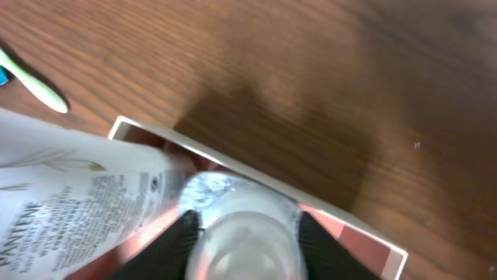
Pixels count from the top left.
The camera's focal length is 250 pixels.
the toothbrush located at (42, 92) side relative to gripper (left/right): left
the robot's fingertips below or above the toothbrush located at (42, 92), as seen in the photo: below
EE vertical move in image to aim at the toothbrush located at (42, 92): up
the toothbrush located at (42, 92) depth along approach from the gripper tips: 17.2 cm
